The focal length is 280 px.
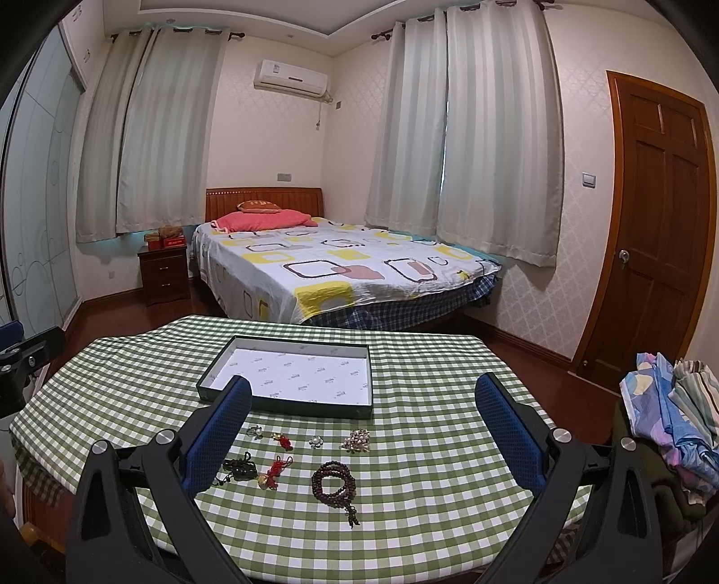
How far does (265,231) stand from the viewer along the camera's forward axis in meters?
2.151

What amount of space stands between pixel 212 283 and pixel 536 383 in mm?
2191

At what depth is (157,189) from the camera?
1821mm

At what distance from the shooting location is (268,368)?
1.864 ft

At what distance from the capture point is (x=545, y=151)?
1.205 m

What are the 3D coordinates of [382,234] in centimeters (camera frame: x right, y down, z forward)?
(15.9, -54.5, 222.2)

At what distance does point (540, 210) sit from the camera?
135.2 centimetres

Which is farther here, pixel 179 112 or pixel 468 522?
pixel 179 112

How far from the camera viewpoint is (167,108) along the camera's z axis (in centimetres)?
155.9

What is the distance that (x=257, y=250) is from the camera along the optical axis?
1364 millimetres

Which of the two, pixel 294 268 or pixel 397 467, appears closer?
pixel 397 467

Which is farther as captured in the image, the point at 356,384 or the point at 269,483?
the point at 356,384

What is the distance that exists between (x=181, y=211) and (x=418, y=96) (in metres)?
2.321

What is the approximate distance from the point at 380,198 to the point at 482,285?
1.254 m

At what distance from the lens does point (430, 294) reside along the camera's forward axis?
1.268m

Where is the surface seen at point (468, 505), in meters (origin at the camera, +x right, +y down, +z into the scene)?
(0.145, 0.283, 0.284)

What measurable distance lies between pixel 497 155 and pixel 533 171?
26.9 centimetres

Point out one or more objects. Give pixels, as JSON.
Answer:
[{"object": "brown bead bracelet", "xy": [335, 484]}, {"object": "wooden door", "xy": [652, 234]}]
